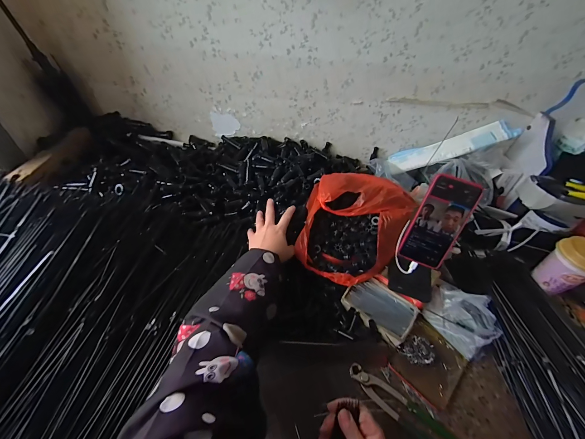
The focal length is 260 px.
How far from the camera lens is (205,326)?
0.306m

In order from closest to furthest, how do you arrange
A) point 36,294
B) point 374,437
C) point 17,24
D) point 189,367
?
point 189,367 < point 374,437 < point 36,294 < point 17,24

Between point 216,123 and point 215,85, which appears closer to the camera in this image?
point 215,85

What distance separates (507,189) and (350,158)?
17.52 inches

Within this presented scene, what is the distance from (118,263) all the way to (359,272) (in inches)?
17.52

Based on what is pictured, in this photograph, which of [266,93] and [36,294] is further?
[266,93]

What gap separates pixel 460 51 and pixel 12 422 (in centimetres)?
100.6

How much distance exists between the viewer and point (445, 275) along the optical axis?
58.6 centimetres

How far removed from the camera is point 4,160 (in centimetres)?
55.7

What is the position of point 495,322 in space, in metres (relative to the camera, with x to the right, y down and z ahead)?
(0.368, 0.187, 0.469)

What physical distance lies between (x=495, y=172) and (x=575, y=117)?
22.5cm

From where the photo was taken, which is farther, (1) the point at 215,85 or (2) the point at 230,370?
(1) the point at 215,85

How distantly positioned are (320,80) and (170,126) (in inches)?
17.59

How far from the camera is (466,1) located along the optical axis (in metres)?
0.523

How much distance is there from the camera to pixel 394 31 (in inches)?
22.13

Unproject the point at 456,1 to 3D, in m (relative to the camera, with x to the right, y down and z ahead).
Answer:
(0.334, -0.444, 0.525)

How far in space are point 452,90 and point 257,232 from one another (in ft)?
1.962

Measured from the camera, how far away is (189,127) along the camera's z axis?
0.751 m

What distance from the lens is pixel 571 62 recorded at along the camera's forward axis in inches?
23.46

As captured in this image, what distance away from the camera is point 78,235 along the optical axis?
437mm

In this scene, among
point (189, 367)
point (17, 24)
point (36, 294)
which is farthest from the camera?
point (17, 24)

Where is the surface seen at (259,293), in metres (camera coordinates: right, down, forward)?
(-0.048, 0.106, 0.372)

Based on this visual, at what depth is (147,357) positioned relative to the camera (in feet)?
1.333
